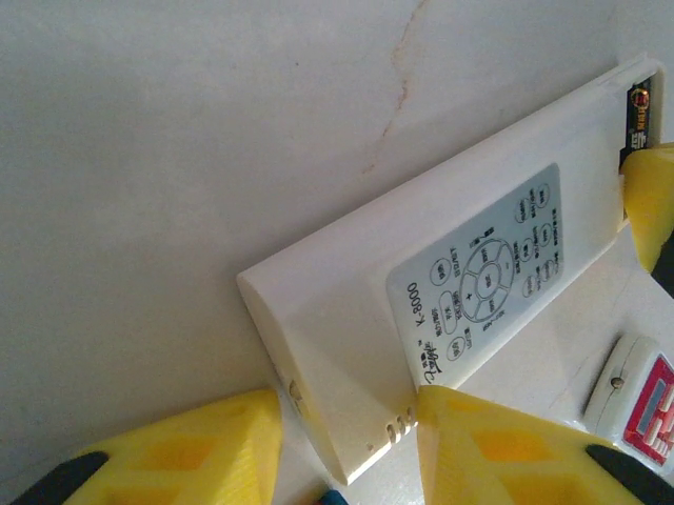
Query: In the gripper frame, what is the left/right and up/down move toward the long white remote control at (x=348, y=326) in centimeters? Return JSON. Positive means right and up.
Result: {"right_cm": 0.0, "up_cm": 2.6}
